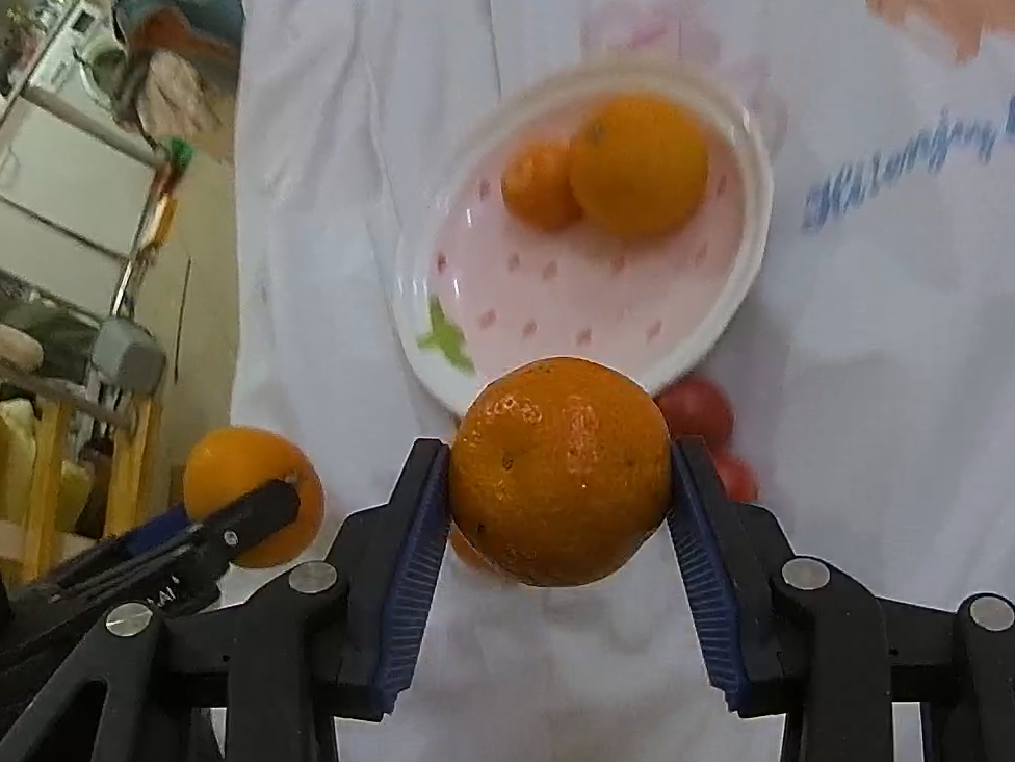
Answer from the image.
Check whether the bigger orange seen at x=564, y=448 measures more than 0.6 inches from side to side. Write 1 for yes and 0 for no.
1

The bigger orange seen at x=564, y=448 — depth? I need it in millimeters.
102

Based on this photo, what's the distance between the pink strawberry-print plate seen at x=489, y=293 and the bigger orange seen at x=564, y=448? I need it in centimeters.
23.7

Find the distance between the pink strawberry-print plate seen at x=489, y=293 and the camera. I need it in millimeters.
335

